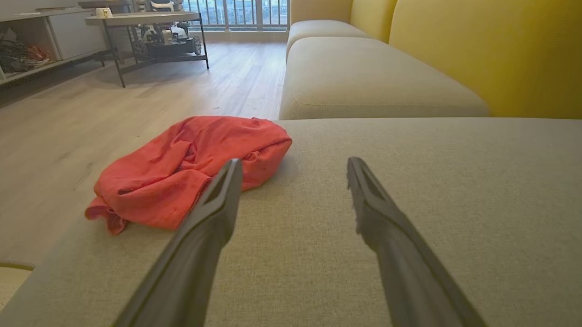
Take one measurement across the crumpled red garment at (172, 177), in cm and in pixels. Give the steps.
Physical size ≈ 21.9 cm
Endpoints: (92, 219), (275, 124)
Size in pixels = √((275 − 92)² + (219 − 124)²) = 206 px
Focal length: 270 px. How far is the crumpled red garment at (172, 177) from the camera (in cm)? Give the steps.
Depth = focal length × physical size / size in pixels = 270 × 21.9 / 206 = 28.7 cm
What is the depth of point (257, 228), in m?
0.26
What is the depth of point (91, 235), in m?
0.27
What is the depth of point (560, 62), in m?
0.59
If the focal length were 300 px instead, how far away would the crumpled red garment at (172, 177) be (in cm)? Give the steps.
Depth = focal length × physical size / size in pixels = 300 × 21.9 / 206 = 31.9 cm
